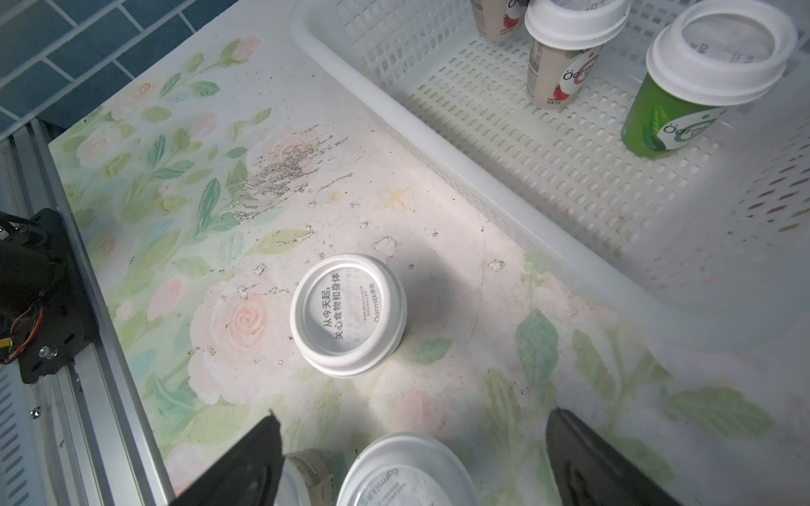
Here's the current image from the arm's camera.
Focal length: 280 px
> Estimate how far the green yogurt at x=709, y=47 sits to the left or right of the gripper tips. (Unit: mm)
right 190 millimeters
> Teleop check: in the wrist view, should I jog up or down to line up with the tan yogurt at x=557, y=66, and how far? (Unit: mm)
up 116 millimeters
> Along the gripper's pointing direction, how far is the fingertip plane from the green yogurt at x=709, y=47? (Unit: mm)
159 millimeters
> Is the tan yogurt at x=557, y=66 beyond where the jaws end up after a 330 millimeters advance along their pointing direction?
no
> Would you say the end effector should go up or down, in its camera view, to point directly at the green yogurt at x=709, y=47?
up
